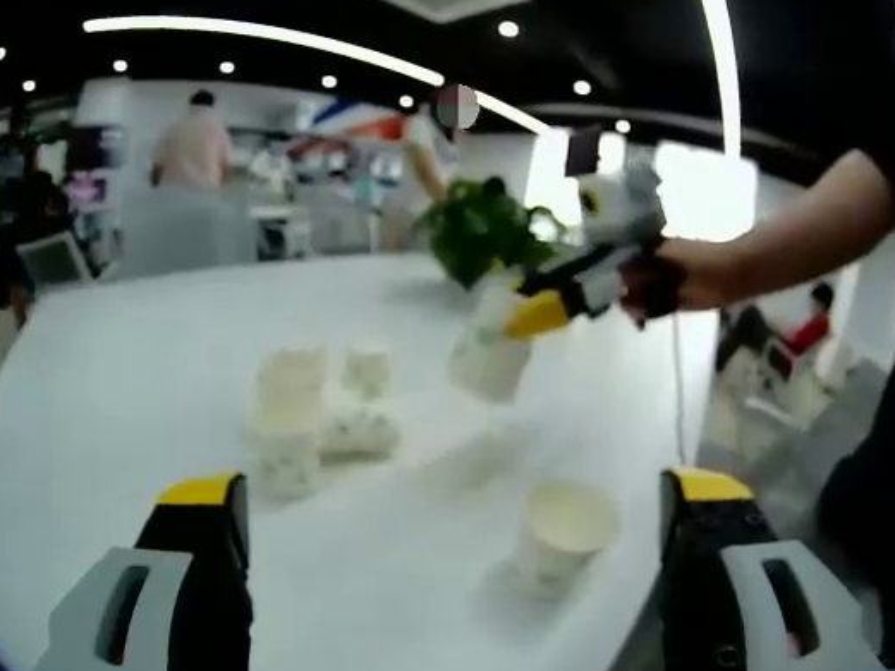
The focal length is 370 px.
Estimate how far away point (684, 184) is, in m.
3.817
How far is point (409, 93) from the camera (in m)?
4.955
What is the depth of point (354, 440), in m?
0.335
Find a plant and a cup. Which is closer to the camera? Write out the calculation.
Plant: pixel (478, 225), depth ≈ 76.7 cm
Cup: pixel (572, 520), depth ≈ 21.3 cm
Comparison: 21.3 < 76.7
Closer to the camera: cup
